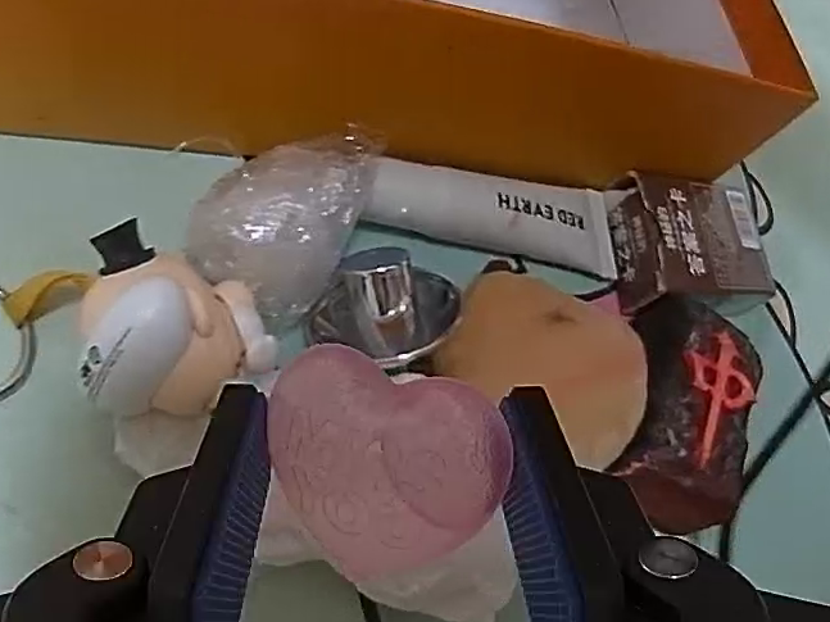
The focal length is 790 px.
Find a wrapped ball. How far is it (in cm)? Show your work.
Pixel: (273, 222)
Opposite edges: (236, 168), (347, 246)
Span in pixels = sqrt((347 - 236)**2 + (246 - 168)**2) = 136 px
Real span ~ 3.0 cm
Depth = focal length * real span / span in pixels = 790 * 3.0 / 136 = 17.4 cm
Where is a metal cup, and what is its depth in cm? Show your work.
Pixel: (389, 305)
Opposite edges: (334, 281), (434, 344)
Span in pixels = sqrt((434 - 334)**2 + (344 - 281)**2) = 118 px
Real span ~ 2.6 cm
Depth = focal length * real span / span in pixels = 790 * 2.6 / 118 = 17.4 cm
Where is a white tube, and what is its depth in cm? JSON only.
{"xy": [491, 209], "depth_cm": 20.8}
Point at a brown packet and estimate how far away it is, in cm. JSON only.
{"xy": [690, 241], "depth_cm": 22.6}
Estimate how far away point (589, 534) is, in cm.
8.2
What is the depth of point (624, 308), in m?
0.216
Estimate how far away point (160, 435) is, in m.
0.157
